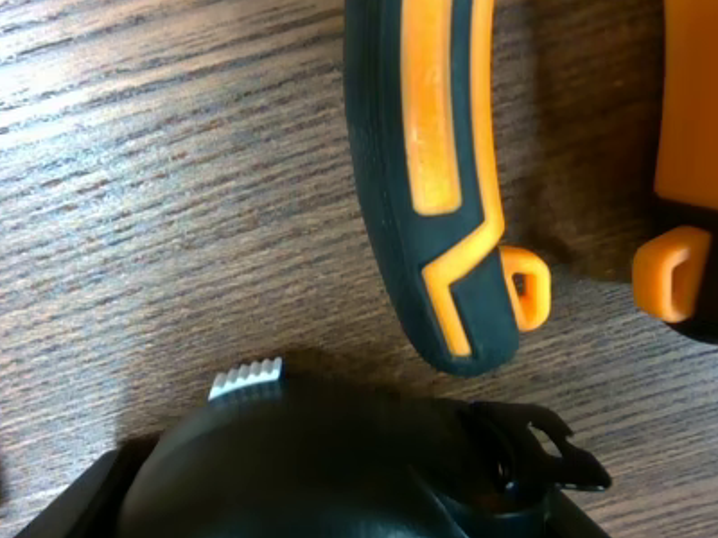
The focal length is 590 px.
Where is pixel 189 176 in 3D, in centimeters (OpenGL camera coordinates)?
(-2.4, 1.3, -8.2)

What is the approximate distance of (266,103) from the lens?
8.0 cm

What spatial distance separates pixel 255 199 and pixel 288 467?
3.8cm

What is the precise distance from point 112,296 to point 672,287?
7.7 cm

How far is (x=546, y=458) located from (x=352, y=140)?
50 mm

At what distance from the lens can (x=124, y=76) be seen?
7.7cm

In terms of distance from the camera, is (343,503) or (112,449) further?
(112,449)

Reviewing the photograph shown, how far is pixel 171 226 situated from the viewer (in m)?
0.084

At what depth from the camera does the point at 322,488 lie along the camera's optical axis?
6.5 centimetres

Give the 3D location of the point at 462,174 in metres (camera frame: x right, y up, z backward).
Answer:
(0.011, 0.010, -0.063)

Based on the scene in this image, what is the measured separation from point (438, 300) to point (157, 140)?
45 mm

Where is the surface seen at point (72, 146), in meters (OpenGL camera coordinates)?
(-0.040, 0.017, -0.079)

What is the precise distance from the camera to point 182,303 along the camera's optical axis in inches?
3.44

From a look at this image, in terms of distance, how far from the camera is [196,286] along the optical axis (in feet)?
0.285

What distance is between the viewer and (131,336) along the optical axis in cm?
8.8

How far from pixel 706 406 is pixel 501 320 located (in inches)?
2.04

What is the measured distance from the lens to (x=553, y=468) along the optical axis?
80mm

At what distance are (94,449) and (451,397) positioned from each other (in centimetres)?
6.0

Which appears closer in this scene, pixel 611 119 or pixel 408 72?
pixel 408 72

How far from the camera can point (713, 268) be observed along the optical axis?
2.87 inches

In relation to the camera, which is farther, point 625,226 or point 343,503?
point 625,226
